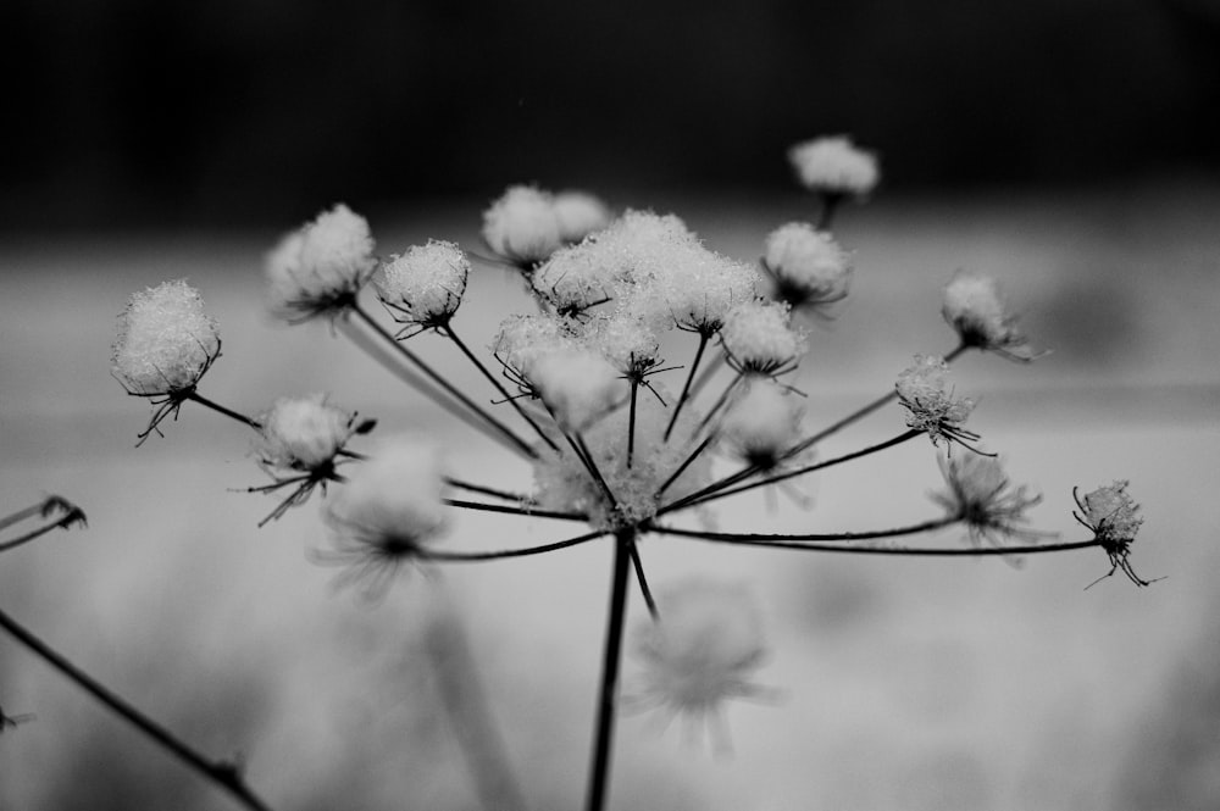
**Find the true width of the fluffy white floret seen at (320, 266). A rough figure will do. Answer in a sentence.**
For the fluffy white floret seen at (320, 266), the width is 1 cm.

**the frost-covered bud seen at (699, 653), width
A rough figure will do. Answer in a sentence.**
The estimated width of the frost-covered bud seen at (699, 653) is 1 cm.

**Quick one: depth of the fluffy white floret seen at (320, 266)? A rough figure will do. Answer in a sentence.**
In this image, the depth of the fluffy white floret seen at (320, 266) is roughly 14 cm.

